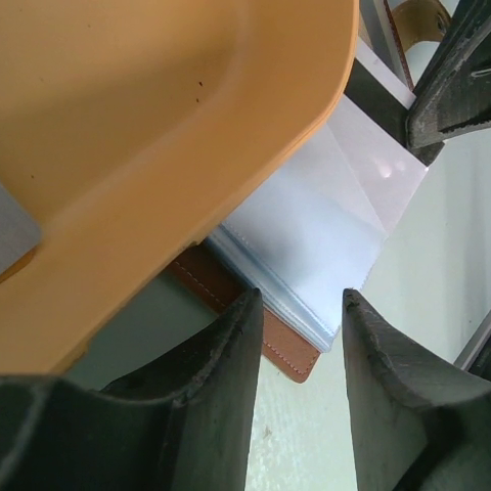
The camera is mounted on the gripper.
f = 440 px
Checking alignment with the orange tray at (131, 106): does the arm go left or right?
In this image, the orange tray at (131, 106) sits on the gripper's left.
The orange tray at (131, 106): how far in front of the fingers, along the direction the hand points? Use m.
In the pointing direction, the distance still to close between the jaws and the orange tray at (131, 106) is 0.016 metres.
